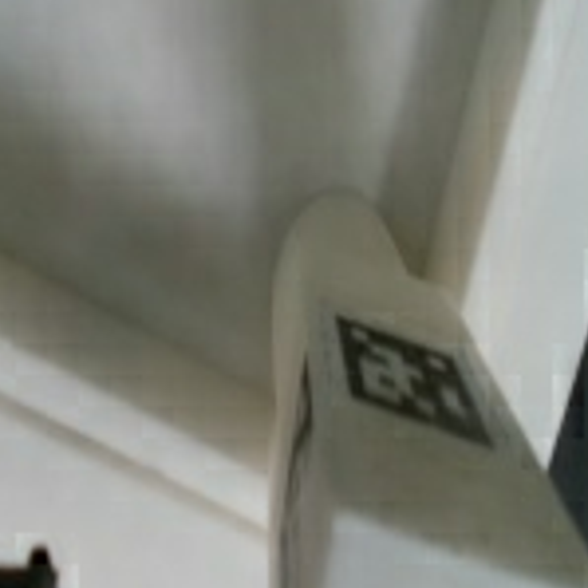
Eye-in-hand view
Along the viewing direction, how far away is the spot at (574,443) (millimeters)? I'd say 172 millimeters.
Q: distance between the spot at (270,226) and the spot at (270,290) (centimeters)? 0.9 centimeters
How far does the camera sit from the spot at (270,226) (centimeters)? 15.3 centimeters from the camera.
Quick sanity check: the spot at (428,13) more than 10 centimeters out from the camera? yep
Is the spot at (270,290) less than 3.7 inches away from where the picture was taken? nope
